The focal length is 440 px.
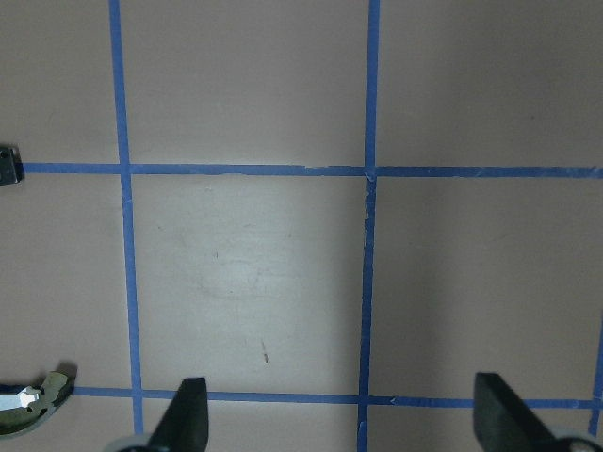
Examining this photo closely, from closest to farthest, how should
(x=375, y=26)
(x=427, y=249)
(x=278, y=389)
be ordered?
1. (x=375, y=26)
2. (x=427, y=249)
3. (x=278, y=389)

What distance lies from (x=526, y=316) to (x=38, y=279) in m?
0.502

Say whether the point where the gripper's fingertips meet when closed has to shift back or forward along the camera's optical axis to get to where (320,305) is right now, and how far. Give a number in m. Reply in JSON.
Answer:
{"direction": "forward", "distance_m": 0.287}

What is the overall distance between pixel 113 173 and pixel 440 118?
1.055ft

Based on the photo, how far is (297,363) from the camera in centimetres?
45.9

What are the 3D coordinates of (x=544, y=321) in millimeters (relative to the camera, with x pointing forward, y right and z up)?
(440, 242, -95)

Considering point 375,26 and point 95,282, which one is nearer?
point 375,26

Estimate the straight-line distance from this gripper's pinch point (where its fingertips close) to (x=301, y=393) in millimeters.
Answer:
326

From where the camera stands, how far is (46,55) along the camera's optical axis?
415mm

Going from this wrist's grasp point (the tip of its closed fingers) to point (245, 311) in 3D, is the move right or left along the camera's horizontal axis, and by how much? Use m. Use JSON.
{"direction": "left", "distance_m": 0.073}

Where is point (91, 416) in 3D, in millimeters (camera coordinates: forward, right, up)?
(479, -233, -208)

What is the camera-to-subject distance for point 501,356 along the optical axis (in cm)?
44.8

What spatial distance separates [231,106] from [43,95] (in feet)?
0.601

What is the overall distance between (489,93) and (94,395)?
50.8cm

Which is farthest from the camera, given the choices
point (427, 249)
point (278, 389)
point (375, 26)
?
point (278, 389)

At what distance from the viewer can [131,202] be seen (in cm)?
43.7

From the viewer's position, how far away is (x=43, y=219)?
44.3 centimetres

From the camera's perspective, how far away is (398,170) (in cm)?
42.1

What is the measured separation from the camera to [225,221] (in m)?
0.436

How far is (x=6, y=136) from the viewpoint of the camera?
430 mm

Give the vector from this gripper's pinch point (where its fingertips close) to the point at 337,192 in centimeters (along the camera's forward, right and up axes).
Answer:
(26.6, 2.1, 9.2)

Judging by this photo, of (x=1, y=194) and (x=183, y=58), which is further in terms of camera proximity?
(x=1, y=194)

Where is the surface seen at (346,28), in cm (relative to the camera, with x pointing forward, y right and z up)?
(40.1, 3.9, 18.3)

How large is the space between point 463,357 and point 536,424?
36.3cm

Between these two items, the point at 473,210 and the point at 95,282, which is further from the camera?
the point at 95,282

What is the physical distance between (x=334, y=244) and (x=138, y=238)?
0.197 metres

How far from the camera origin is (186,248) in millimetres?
442
